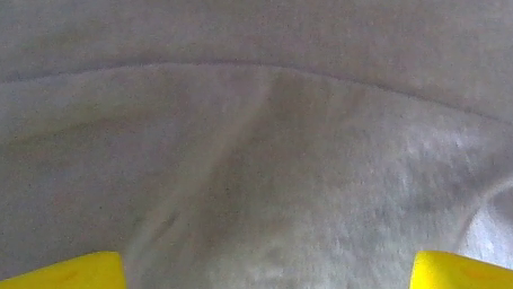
(1) How much further along its pointing direction must the tool tip go to reach the level of the cloth at (x=268, y=67)?
1) 9.1 centimetres
2) 1.2 centimetres
3) 2.4 centimetres
4) 4.7 centimetres
Solution: 3
(2) How far is the cloth at (x=268, y=67) from the tool's pointing line, up or down, in the wrist camera image?
1) down: 3.7 centimetres
2) up: 3.7 centimetres
Solution: 2
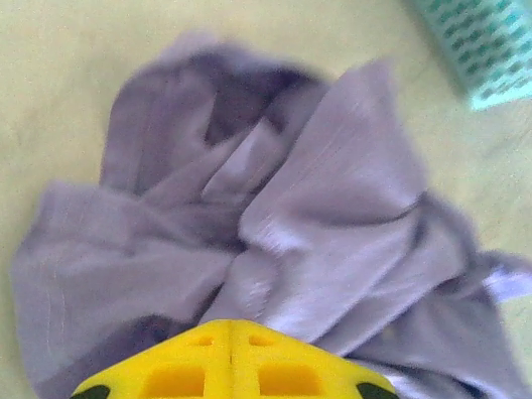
(3) How much further along its pointing direction must the tool tip go to reach the level of the basket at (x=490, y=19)?
1) 50.5 centimetres
2) 31.5 centimetres
Solution: 2
(4) How far is the basket from the tool's pointing line, up or down, in the wrist camera image?
1) down: 5.8 centimetres
2) up: 5.8 centimetres
Solution: 2
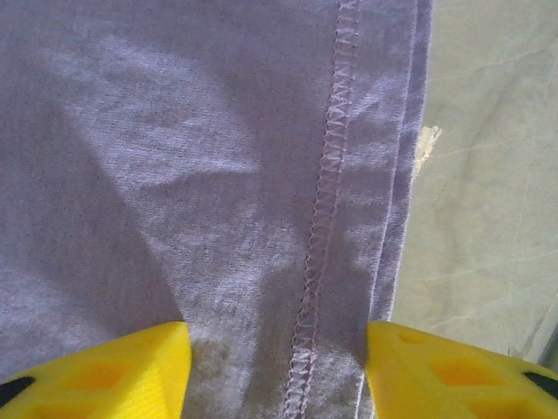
(5) How much further along its pointing direction must the tool tip go to reach the level of the garment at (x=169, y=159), in cm?
Solution: 1.7 centimetres.
(6) How far is the garment from the tool's pointing line, up or down, in the wrist camera image?
1) down: 4.6 centimetres
2) up: 4.6 centimetres
Solution: 2
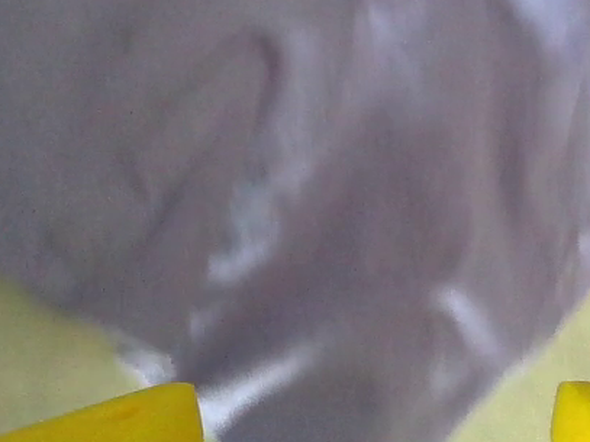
(7) How much further along its pointing direction must the tool tip go to reach the level of the cloth at (x=274, y=109)?
1) 28.1 centimetres
2) 18.6 centimetres
3) 12.3 centimetres
4) 8.1 centimetres
Solution: 4
(8) How far is the cloth at (x=274, y=109) from the tool's pointing line, up or down, in the wrist camera image?
1) up: 2.6 centimetres
2) down: 2.6 centimetres
Solution: 1
